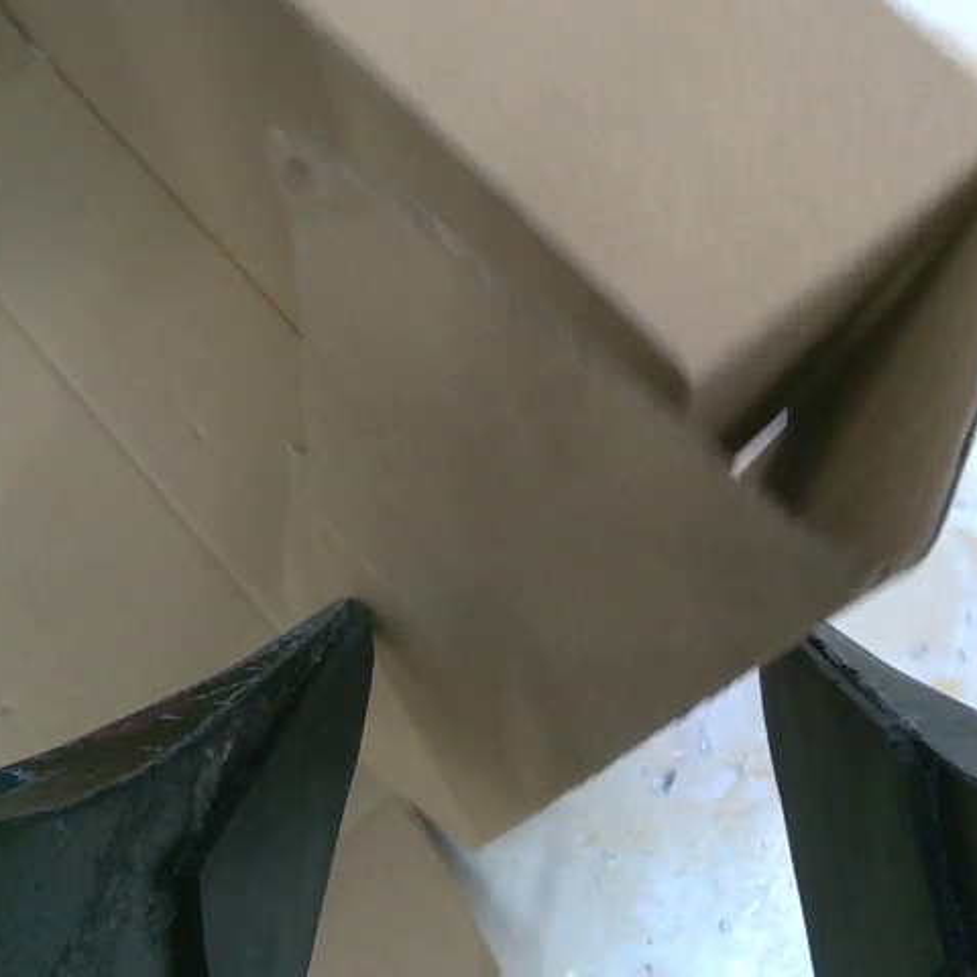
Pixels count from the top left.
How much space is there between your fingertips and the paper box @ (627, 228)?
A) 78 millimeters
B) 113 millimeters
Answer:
A)
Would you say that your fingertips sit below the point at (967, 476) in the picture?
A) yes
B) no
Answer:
A)
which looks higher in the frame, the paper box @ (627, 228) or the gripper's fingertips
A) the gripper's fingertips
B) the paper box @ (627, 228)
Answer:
B)
